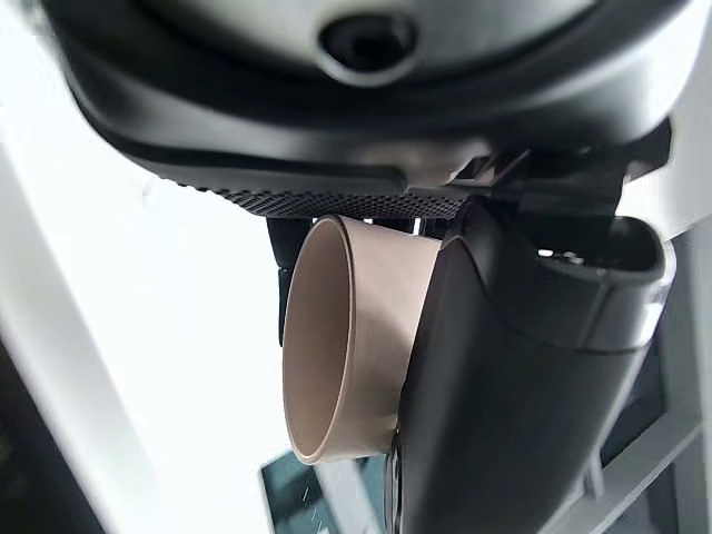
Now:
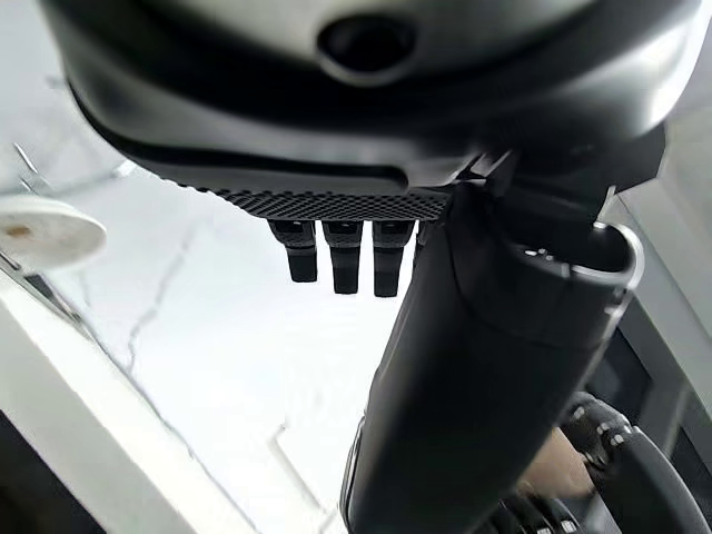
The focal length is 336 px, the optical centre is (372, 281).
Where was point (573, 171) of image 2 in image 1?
on the gripper
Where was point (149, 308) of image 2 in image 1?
hidden
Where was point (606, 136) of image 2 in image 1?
on the gripper
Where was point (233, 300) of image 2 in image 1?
hidden
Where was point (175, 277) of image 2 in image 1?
hidden
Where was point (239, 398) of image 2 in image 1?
[241, 255]
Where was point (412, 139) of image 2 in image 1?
on the gripper
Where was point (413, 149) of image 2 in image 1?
on the gripper
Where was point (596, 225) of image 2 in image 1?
on the gripper
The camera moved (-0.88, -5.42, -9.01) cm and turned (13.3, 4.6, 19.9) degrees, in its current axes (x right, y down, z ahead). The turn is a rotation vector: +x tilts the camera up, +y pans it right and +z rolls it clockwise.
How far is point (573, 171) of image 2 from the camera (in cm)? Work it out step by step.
Match in image 1: it moves with the camera, so can't triangulate
Estimated depth ≈ 5.8 cm
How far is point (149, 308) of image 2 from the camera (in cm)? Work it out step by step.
Match in image 1: hidden, so can't triangulate
Estimated depth ≈ 73.9 cm
